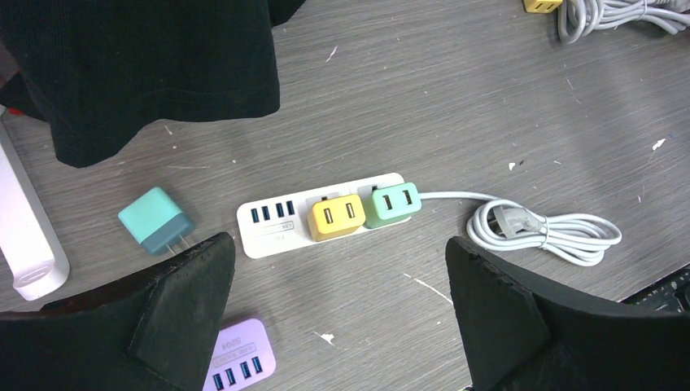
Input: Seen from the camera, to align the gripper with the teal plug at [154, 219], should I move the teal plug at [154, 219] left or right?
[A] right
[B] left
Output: [A]
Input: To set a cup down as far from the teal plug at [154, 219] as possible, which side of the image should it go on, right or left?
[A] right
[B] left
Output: [A]
